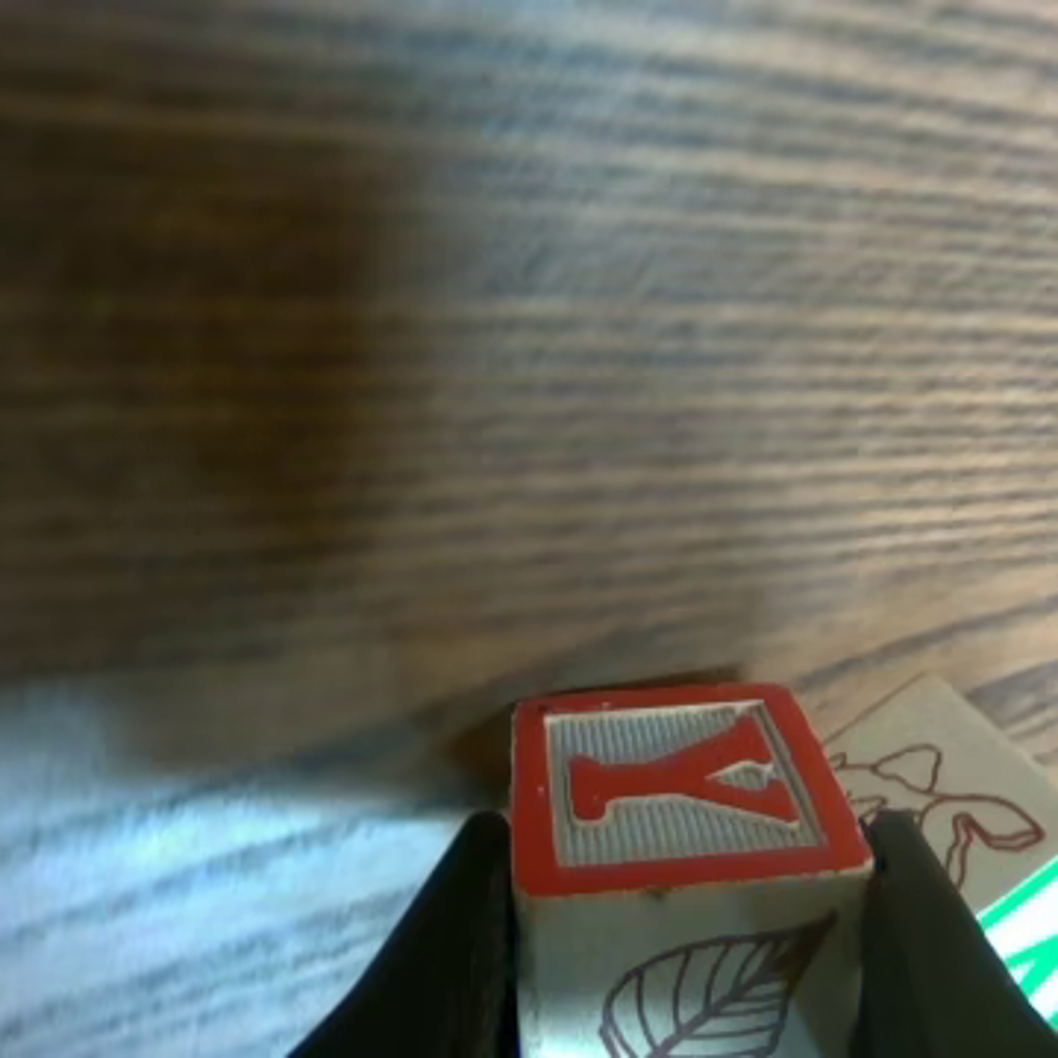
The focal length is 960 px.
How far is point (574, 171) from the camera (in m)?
0.08
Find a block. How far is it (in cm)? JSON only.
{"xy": [692, 862], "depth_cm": 7.9}
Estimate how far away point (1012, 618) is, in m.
0.13
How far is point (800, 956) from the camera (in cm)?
8.0
